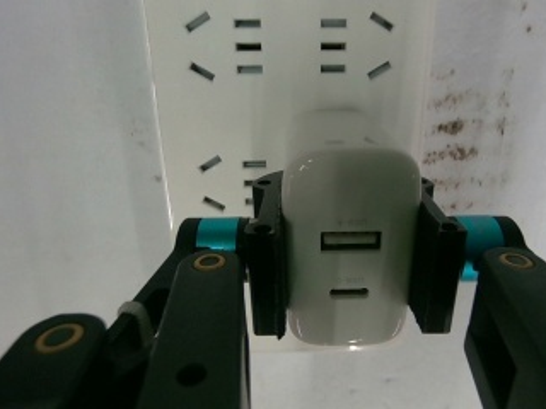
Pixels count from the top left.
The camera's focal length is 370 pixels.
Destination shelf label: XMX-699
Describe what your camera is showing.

Your black gripper with teal bands is holding a white USB charger over a white power strip that lies on a pale, marked surface.

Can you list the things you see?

White charger, white power strip, black gripper fingers, pale surface

How far does the camera sit from the white charger @ (350, 247)? Give it in m. Just the number.

0.087

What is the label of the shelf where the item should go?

The destination shelf label is XMX-699.

